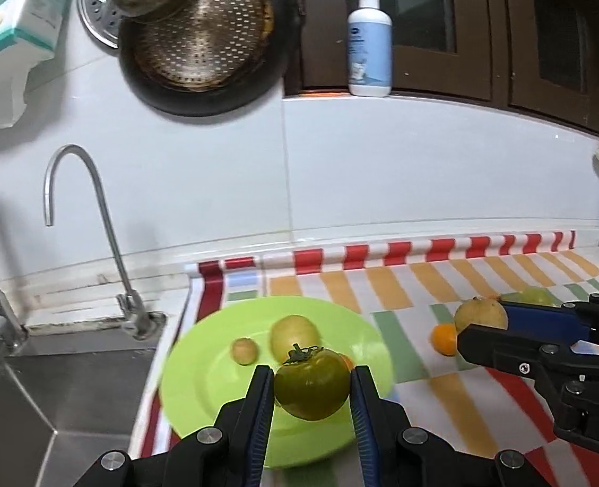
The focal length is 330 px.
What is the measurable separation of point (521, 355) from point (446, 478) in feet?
0.259

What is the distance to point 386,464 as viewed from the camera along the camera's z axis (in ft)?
0.212

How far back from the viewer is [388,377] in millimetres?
260

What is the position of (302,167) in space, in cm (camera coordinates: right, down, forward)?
(0.3, -10.3, 43.4)

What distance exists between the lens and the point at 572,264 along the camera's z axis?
1.497 feet

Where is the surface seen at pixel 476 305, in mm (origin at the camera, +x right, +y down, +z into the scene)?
(87, 28, 141)

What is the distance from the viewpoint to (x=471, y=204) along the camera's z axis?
0.480 m

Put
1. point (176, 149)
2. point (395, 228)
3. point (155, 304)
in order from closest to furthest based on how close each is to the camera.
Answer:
point (176, 149) < point (155, 304) < point (395, 228)

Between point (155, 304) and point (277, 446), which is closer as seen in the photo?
point (277, 446)

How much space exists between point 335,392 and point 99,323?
1.442ft

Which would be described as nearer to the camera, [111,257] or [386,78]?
[386,78]

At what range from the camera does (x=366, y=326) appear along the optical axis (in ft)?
1.075

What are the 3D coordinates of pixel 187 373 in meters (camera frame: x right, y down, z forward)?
(-0.110, 0.123, 0.285)

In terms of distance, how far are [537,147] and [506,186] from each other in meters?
0.101

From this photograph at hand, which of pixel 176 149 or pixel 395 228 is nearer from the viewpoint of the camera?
pixel 176 149

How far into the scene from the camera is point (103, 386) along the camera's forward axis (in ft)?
1.044

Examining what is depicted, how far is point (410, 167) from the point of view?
448mm

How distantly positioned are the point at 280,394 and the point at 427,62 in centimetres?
53.5

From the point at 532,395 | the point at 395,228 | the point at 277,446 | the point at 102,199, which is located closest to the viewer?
the point at 277,446

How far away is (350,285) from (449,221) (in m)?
0.204

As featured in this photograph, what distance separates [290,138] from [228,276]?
0.697 ft

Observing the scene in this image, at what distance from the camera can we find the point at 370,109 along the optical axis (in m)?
0.410

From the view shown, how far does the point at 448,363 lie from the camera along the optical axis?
290 mm
